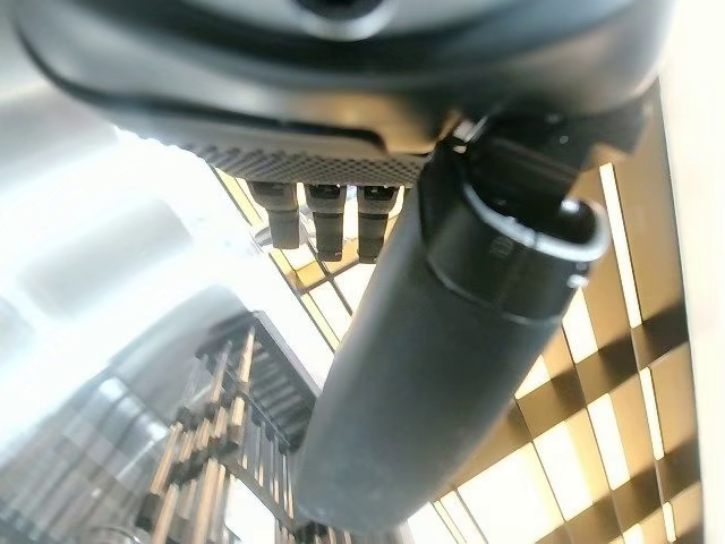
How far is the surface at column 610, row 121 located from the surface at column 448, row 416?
around 58 mm
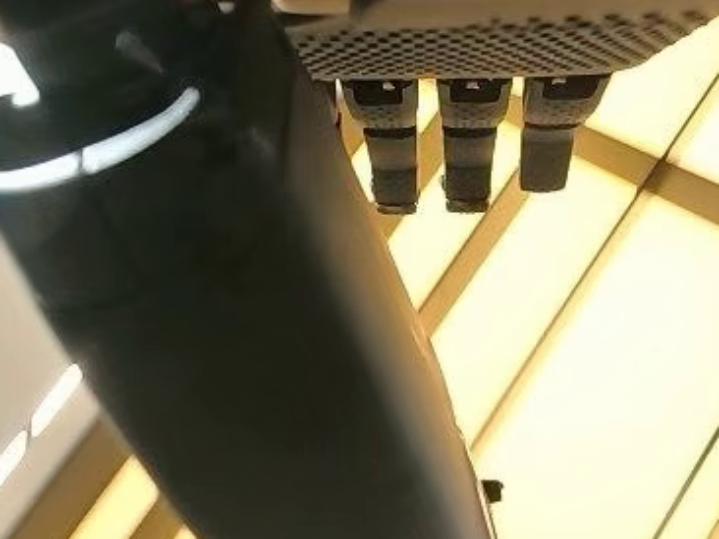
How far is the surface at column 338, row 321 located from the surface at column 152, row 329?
around 18 mm
